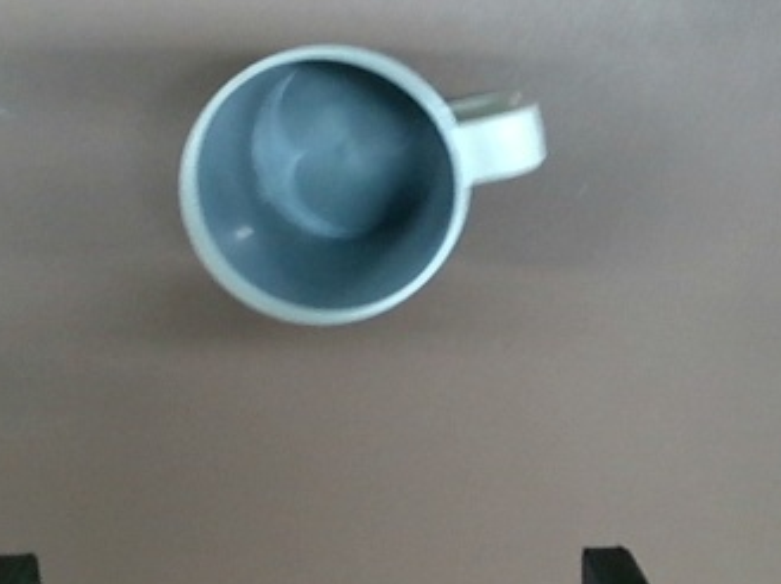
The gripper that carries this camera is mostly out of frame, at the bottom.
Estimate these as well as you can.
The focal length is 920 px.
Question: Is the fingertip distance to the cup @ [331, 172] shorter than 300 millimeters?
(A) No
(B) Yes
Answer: B

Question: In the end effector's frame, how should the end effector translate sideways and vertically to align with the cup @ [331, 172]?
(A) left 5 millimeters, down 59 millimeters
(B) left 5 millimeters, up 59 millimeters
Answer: B

